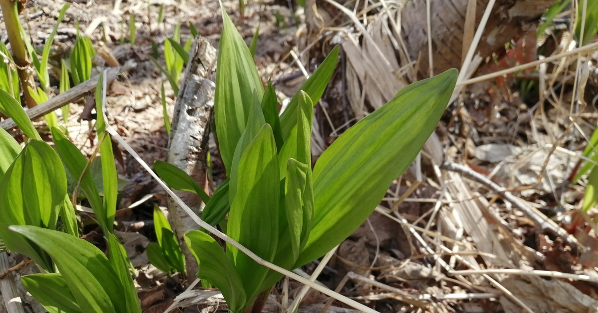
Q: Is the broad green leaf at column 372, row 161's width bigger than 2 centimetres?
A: Yes.
